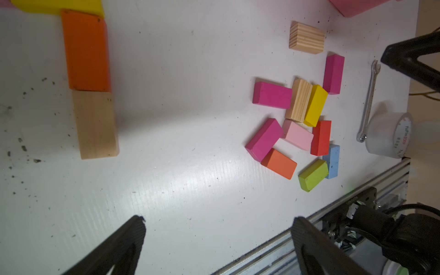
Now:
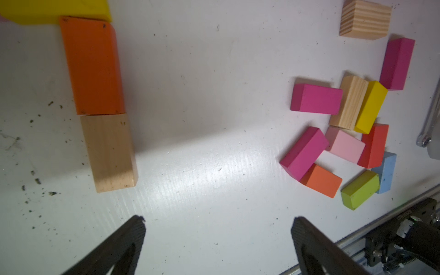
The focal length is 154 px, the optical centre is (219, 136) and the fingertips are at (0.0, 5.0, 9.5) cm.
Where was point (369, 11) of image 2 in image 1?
[308, 32]
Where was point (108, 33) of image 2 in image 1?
[101, 26]
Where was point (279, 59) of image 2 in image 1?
[242, 62]
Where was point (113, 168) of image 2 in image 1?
[98, 138]
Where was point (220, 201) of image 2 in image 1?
[193, 178]
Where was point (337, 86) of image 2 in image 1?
[290, 87]
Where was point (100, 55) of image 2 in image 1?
[94, 42]
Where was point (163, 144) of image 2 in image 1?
[143, 122]
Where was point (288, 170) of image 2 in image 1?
[251, 153]
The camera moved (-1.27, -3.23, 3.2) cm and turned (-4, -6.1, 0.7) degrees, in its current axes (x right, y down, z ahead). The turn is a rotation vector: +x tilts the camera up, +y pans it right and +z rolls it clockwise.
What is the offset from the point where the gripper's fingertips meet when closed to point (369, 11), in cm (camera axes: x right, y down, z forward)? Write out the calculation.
In image 1: (308, 32)
Lens distortion: small
With the camera's turn undone = (308, 32) rotated by (4, 6.1, -0.7) degrees = (336, 6)
Parallax in x = 336 - 369 = -33 px
Pixels from centre = 336 - 219 = 117 px
Depth = (focal length * move right - pixels from centre * move ahead) / parallax = (154 * (-1.27) - 117 * 3.2) / (-33) = (-195.58 - 374.4) / (-33) = -569.98 / (-33) = 17.3 cm
Right of the camera ≈ 17.0 cm
Down from the camera ≈ -13.2 cm
Offset = (right, down, depth) - fingertips = (17.0, -13.2, 17.3) - (0.0, 5.0, 9.5) = (17.0, -18.2, 7.8) cm
Is that point where the fingertips would close? no
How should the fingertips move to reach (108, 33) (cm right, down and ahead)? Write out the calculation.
In image 1: (101, 26)
Lens distortion: small, but non-square pixels can throw off triangulation
Depth ≈ 10.8 cm
Right of the camera ≈ -7.8 cm
Down from the camera ≈ -6.8 cm
Offset = (right, down, depth) - fingertips = (-7.8, -6.8, 10.8) - (0.0, 5.0, 9.5) = (-7.8, -11.8, 1.3) cm
Is that point where the fingertips would close? no
